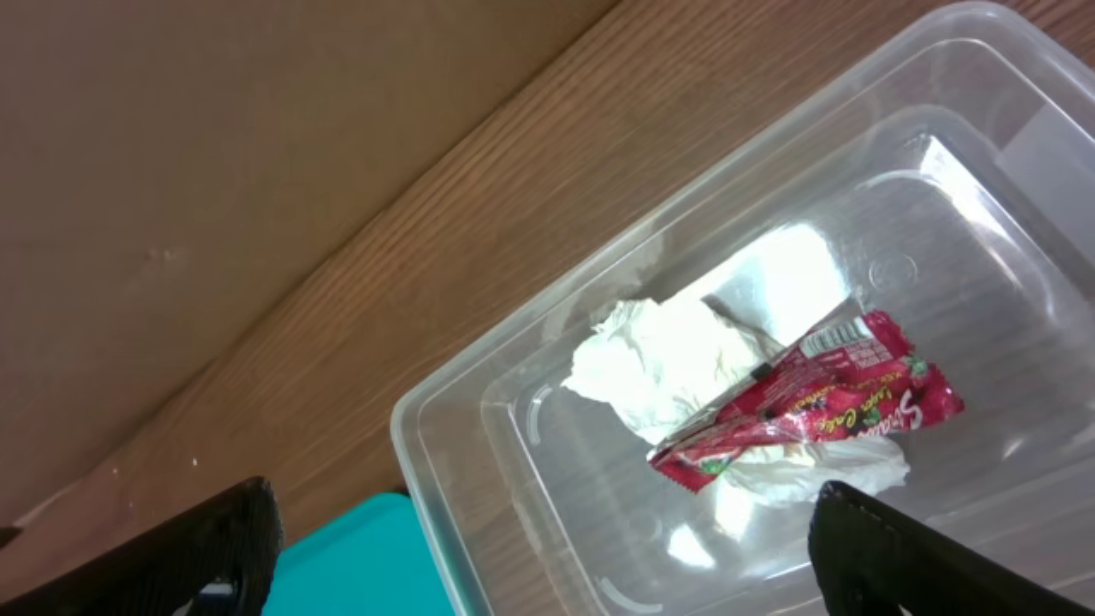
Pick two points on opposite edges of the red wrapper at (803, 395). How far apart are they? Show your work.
Real span ≈ 11.5 cm
Edge pixels: (679, 430), (924, 362)
Apparent span = √((924 − 679)² + (430 − 362)²) = 254 px
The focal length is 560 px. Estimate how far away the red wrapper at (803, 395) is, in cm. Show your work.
Depth = focal length × real span / apparent span = 560 × 11.5 / 254 = 25.4 cm
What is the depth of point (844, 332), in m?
0.268
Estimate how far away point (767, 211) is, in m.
0.301
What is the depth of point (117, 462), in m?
0.639
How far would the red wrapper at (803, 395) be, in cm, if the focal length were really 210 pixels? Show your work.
Depth = focal length × real span / apparent span = 210 × 11.5 / 254 = 9.5 cm
